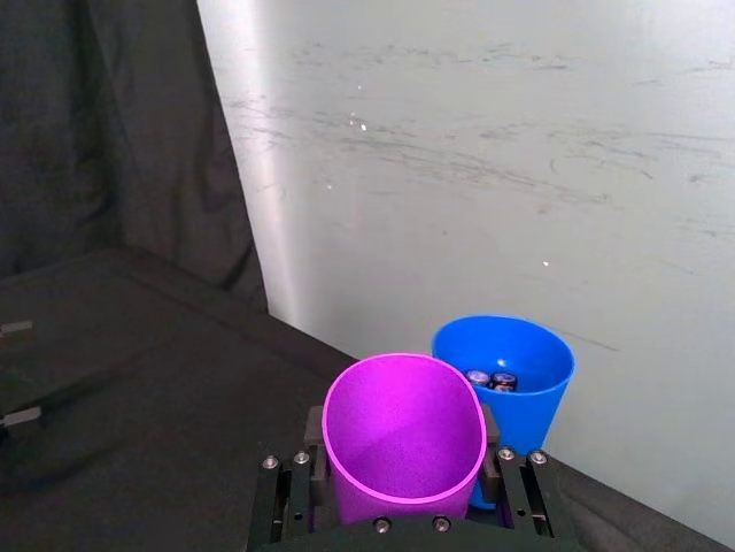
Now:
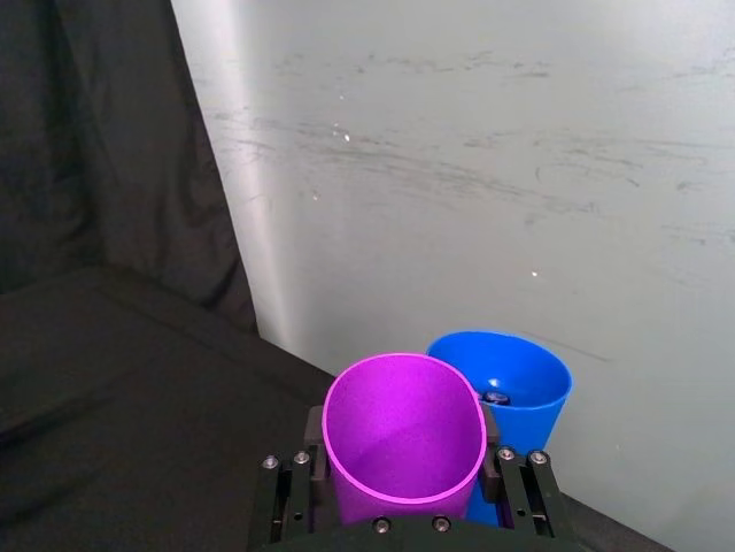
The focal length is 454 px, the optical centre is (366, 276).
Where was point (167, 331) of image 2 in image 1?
[186, 311]
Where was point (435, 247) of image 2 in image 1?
[448, 237]
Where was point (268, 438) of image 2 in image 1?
[287, 413]
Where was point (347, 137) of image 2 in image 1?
[363, 126]
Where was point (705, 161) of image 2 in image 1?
[719, 155]
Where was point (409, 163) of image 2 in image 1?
[424, 153]
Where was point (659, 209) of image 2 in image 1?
[671, 202]
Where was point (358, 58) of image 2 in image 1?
[377, 48]
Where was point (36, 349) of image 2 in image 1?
[60, 325]
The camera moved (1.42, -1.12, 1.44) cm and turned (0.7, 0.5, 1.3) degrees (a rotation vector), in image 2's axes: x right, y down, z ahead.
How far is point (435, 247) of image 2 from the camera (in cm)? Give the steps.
In image 1: (448, 237)
Lens distortion: small
Corrected for the turn = (448, 237) rotated by (-0.7, -0.5, -1.3) degrees = (443, 241)
Disparity in x = 443 - 435 = 8 px, too small to triangulate
Estimated depth ≈ 67.1 cm
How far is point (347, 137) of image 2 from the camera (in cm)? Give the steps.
In image 1: (363, 126)
Lens distortion: small
Corrected for the turn = (363, 126) rotated by (-0.7, -0.5, -1.3) degrees = (356, 132)
Disparity in x = 356 - 347 = 9 px, too small to triangulate
Estimated depth ≈ 70.5 cm
